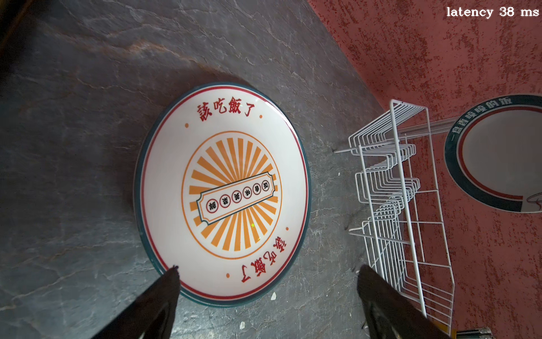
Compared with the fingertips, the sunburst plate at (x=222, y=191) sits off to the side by 2 in to the left.
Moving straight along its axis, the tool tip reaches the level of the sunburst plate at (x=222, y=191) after 4 in.
